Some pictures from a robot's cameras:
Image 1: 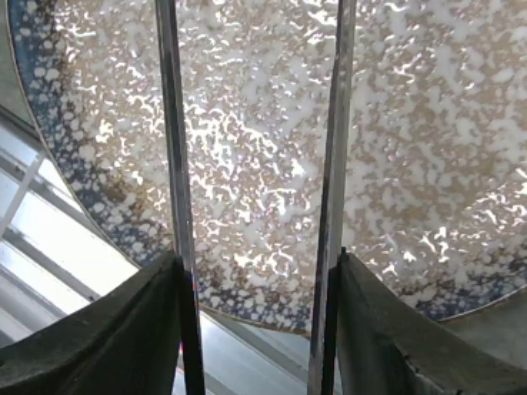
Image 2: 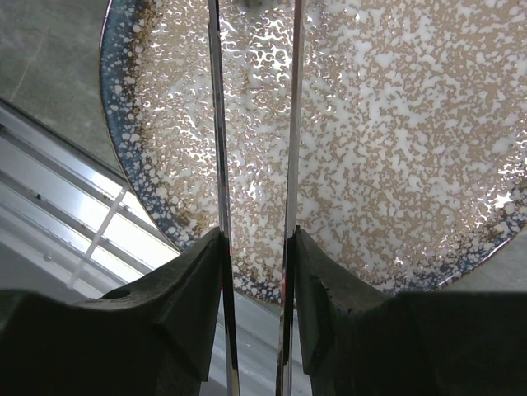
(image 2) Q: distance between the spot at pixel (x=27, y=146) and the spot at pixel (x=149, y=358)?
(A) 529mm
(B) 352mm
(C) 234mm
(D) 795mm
(C)
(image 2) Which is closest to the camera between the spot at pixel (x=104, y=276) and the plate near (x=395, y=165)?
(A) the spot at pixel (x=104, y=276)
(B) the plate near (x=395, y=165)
(B)
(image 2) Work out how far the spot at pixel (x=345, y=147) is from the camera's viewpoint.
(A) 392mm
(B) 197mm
(B)
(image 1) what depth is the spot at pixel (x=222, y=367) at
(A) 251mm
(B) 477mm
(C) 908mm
(A)
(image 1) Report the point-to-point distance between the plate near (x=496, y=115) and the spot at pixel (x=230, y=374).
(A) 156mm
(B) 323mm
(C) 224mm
(A)
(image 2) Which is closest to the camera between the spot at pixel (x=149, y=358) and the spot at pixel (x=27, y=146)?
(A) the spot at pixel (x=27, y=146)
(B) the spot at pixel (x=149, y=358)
(B)
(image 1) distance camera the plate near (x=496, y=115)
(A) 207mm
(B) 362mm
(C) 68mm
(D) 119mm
(A)
